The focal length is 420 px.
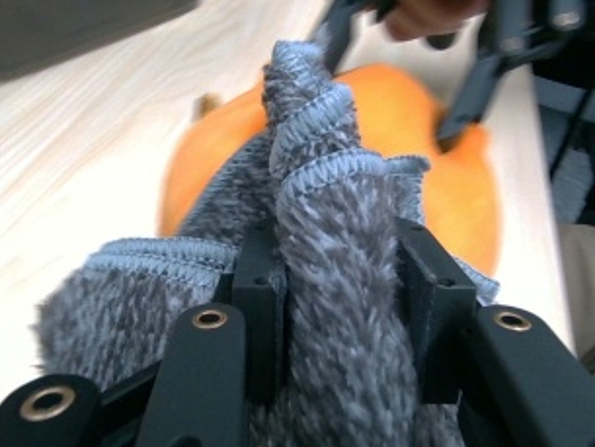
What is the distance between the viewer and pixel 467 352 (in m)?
0.070

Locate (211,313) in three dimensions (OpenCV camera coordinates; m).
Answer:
(-0.015, 0.015, 0.071)

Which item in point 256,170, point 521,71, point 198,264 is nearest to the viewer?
point 198,264

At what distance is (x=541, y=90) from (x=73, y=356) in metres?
1.603

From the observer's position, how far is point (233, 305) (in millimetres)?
75

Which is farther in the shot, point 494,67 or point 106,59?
point 106,59

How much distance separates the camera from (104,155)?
9.61 inches

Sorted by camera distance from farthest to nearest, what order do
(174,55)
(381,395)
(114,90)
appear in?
(174,55)
(114,90)
(381,395)

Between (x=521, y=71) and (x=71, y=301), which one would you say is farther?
(x=521, y=71)

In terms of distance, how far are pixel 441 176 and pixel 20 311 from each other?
0.184 meters

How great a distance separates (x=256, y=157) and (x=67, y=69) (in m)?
0.248

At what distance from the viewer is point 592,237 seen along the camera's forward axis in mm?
355

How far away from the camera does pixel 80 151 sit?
0.245 m

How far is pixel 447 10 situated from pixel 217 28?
19.0 centimetres

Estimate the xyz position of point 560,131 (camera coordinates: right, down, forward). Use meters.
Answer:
(0.843, -0.294, 1.349)

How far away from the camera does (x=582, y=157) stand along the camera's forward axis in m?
1.300

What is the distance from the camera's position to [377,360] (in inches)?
2.83

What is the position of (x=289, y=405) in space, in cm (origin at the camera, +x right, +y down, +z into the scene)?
(-0.1, 3.3, 7.6)

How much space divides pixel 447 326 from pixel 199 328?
0.042m

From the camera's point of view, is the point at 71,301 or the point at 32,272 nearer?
the point at 71,301

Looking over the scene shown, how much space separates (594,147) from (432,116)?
4.737 feet

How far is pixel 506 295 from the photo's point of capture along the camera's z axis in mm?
208

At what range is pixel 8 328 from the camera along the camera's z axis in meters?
0.178
